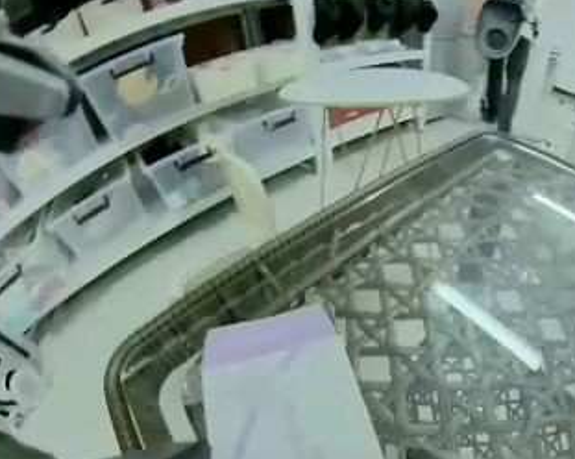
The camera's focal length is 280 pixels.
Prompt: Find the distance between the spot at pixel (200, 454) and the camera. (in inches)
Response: 2.6 inches

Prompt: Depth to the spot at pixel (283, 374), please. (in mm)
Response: 91 millimetres

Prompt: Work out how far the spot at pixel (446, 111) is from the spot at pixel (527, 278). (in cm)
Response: 261.4 centimetres

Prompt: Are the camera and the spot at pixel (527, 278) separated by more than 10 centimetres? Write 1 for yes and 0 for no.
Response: 1

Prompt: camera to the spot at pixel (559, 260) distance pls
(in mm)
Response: 206 millimetres

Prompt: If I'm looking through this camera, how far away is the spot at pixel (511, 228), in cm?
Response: 25.1 centimetres

